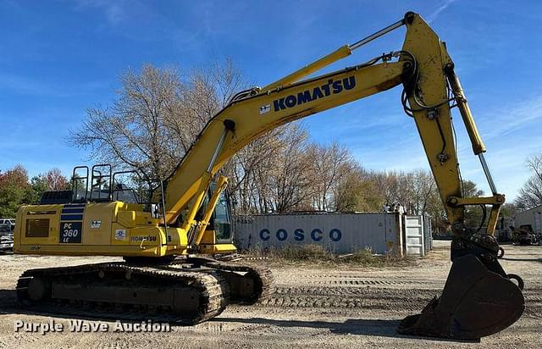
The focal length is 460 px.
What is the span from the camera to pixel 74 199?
32.6ft

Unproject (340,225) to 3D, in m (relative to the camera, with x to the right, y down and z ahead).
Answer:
(3.31, 2.43, 21.89)

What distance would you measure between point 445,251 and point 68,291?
25.1 metres

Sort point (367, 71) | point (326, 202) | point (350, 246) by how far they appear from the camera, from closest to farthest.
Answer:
point (367, 71), point (350, 246), point (326, 202)

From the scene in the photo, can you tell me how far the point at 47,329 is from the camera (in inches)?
308

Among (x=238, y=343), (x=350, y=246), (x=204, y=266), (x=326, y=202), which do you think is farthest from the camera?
(x=326, y=202)

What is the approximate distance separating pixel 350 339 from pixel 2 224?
2672 cm

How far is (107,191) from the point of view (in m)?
9.73

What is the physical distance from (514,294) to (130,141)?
24014mm

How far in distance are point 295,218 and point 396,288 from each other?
10.7 m

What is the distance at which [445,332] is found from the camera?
21.6 ft

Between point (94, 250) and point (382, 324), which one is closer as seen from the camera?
point (382, 324)

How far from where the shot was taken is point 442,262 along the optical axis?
67.4 feet

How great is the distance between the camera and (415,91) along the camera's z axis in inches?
306

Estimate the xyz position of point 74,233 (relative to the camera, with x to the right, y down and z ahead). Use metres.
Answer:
(-3.98, 1.19, 9.36)

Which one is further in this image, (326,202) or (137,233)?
(326,202)

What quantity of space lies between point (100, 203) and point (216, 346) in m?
4.28

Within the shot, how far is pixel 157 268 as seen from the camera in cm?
904

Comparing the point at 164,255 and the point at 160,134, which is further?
the point at 160,134

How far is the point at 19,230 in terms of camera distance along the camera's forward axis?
10.1m

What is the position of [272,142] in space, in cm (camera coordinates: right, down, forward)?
(8, -191, 2781)

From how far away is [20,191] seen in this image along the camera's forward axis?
4141 cm

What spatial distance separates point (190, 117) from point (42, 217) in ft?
57.6
